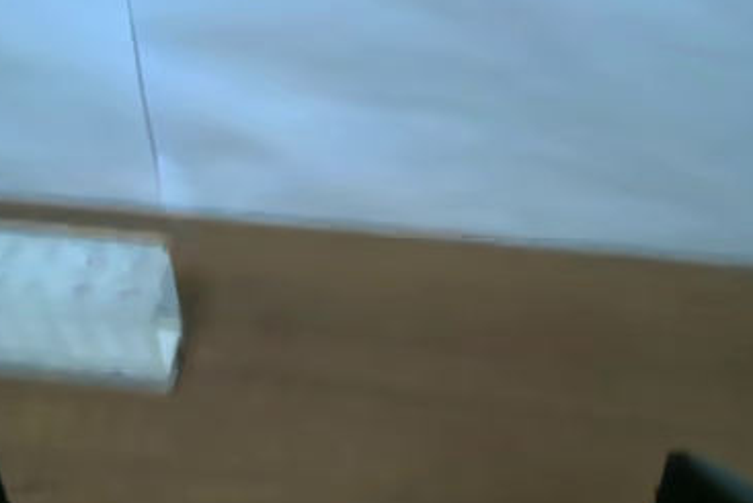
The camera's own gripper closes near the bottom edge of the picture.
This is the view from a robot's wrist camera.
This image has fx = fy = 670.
Query: If the gripper were to line up with the rack located at x=27, y=300, would it shift left or right?
Result: I'd say left.
Query: remaining gripper advance to the rack located at x=27, y=300?
Result: 28 cm along the approach axis.
